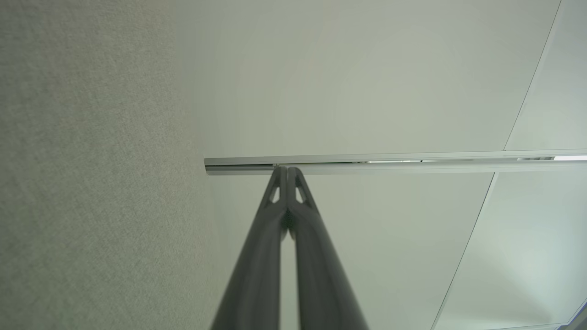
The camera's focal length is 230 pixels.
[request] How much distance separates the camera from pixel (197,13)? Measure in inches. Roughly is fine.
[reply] Roughly 23 in.
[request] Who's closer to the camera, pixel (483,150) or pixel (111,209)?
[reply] Pixel (111,209), by the look of it.
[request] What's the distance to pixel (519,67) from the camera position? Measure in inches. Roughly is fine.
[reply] It's roughly 24 in from the lens.
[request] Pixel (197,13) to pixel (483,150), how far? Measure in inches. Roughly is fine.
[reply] The distance is about 38 in.
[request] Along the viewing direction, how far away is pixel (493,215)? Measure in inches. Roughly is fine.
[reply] I'd estimate 35 in.
